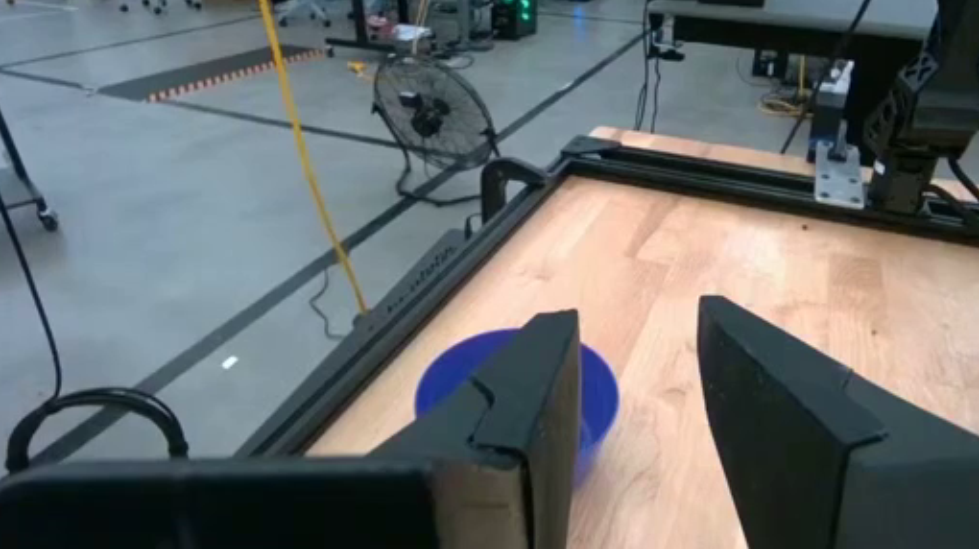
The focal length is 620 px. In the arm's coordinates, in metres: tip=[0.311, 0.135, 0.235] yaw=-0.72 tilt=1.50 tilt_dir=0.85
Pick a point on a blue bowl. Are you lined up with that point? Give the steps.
Blue bowl: at (597, 421)
Where the gripper would land if lowered straight down: below the picture
Gap right in the picture: about 0.008 m
Gap up in the picture: about 0.202 m
Picture right, in the arm's axes = (cos(yaw), sin(yaw)) = (cos(-0.72), sin(-0.72)) = (0.752, -0.659)
Picture up, in the arm's axes = (-sin(yaw), cos(yaw)) = (0.659, 0.752)
Move = gap right * picture right + gap up * picture up = 0.008 * (0.752, -0.659) + 0.202 * (0.659, 0.752) = (0.139, 0.147) m
New position = tip + move = (0.311, 0.135) + (0.139, 0.147) = (0.450, 0.282) m
Distance to move = sqrt(0.139^2 + 0.147^2) = 0.202 m
Lined up (within 0.02 m)? 0.202 >= 0.02, so no
